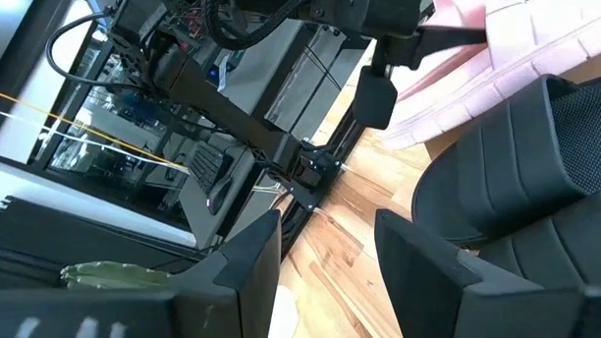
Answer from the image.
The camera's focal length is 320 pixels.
Is the distance from the camera to the spot at pixel [122, 29] smaller than the distance from the camera to the spot at pixel [130, 285]?
Options: No | Yes
Yes
Is the distance from the camera to the spot at pixel [58, 299] smaller than the distance from the camera to the spot at pixel [162, 159]?
Options: No | Yes
Yes
Is the distance from the camera to the spot at pixel [104, 229] smaller than the distance from the camera to the spot at pixel [243, 63]?
Options: Yes | No
No
Is the spot at pixel [214, 122] less than 30 centimetres out from the lens?
Options: Yes | No
No
